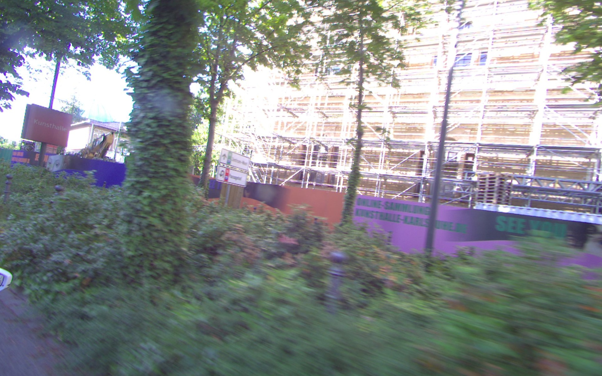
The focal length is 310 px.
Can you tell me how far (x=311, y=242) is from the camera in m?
4.23

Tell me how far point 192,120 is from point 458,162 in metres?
19.3

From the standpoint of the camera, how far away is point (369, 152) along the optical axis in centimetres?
2162

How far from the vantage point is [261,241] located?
6.27 meters

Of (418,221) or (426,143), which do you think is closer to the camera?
(418,221)

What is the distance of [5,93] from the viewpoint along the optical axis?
8843 mm

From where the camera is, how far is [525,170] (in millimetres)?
17423

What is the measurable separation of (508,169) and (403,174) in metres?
5.87

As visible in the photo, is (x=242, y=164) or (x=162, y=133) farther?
(x=242, y=164)

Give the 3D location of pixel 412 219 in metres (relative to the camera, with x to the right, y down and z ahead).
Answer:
(3.10, 0.63, 8.73)

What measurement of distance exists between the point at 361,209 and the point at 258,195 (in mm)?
4092

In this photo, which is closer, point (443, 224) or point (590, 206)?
point (443, 224)

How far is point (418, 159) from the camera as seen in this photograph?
20.1 metres

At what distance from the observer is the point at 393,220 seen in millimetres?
8985

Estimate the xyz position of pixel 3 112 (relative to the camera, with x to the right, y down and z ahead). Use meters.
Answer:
(-9.27, -2.50, 9.60)

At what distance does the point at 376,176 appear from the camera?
64.9 ft

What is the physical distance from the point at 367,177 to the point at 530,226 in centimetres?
1389

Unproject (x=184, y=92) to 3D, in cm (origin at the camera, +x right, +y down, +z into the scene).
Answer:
(-138, -117, 362)

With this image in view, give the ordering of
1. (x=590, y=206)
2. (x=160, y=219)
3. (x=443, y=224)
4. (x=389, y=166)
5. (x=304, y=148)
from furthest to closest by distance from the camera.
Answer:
(x=304, y=148), (x=389, y=166), (x=590, y=206), (x=443, y=224), (x=160, y=219)

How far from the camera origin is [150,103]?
3435 millimetres

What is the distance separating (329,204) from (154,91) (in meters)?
7.18

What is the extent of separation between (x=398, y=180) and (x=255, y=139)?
11.6 metres

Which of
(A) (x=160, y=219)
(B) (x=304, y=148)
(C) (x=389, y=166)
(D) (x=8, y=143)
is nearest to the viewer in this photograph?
(A) (x=160, y=219)
